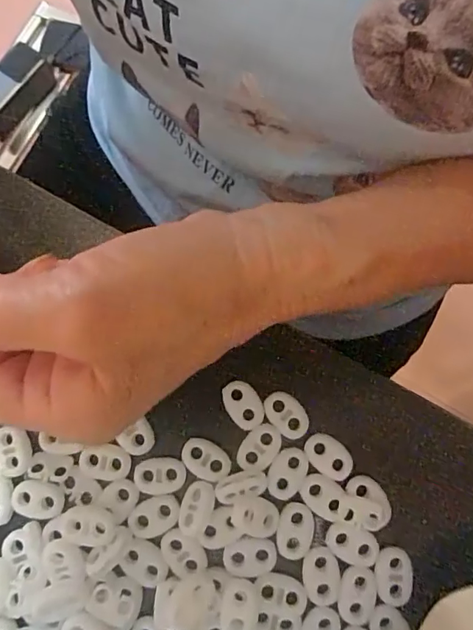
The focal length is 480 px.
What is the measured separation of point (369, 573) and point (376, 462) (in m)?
0.045

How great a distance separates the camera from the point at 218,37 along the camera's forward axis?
18.0cm

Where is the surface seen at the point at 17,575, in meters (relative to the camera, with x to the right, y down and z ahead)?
(-0.090, 0.108, 0.198)

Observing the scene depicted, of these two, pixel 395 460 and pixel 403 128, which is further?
pixel 395 460

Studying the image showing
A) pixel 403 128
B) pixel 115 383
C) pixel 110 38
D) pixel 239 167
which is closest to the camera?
pixel 115 383

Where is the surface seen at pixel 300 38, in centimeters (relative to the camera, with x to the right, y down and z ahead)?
(2.1, -9.3, 16.1)

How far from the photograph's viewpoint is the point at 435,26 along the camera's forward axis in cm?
13.5

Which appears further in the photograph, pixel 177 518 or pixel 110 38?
pixel 110 38

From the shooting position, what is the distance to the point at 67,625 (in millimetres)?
190

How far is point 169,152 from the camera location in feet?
0.963

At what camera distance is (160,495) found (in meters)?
0.209

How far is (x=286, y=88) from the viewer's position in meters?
0.182

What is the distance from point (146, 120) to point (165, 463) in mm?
208

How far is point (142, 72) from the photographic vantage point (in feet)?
0.783

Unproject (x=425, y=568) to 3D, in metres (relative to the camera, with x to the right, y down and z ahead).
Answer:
(0.078, 0.105, 0.198)

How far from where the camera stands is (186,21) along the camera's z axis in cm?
18.3

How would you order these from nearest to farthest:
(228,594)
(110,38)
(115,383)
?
(115,383)
(228,594)
(110,38)

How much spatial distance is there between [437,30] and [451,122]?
0.033 m

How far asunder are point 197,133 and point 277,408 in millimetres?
146

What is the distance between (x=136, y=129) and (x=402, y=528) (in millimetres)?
268

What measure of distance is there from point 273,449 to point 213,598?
0.063 metres

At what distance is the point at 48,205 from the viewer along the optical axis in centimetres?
23.4

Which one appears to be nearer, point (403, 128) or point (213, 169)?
point (403, 128)
